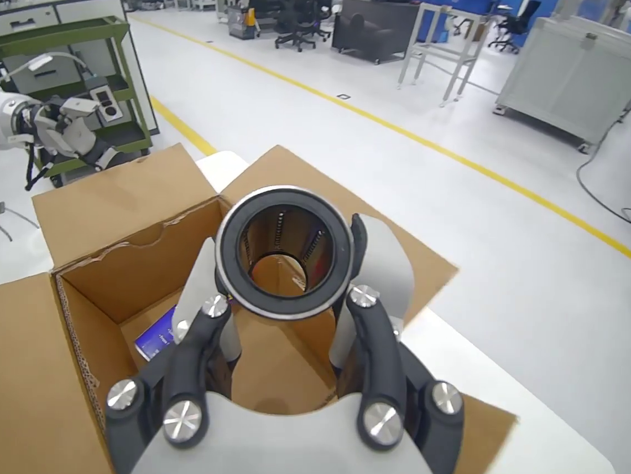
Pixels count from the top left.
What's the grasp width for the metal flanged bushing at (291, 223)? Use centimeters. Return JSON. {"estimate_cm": 5.1}
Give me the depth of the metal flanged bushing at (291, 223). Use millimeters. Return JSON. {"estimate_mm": 117}
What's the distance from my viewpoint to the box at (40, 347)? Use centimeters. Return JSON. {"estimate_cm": 24.1}
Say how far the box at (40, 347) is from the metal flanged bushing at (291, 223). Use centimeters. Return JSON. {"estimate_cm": 29.5}
